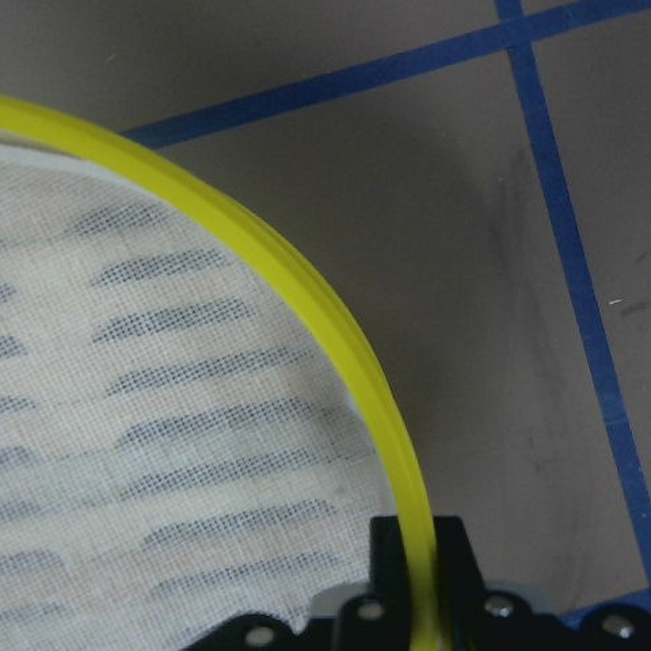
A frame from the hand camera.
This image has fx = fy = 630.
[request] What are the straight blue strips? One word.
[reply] tape
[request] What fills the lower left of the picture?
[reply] white fabric with grey dashes
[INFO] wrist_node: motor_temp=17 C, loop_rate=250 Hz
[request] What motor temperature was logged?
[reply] The logged motor temperature was 17 C.
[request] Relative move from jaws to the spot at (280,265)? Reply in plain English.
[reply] 3.1 cm to the left, 7.4 cm up and 2.1 cm back in the hand's frame.
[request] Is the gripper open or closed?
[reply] closed on a rim
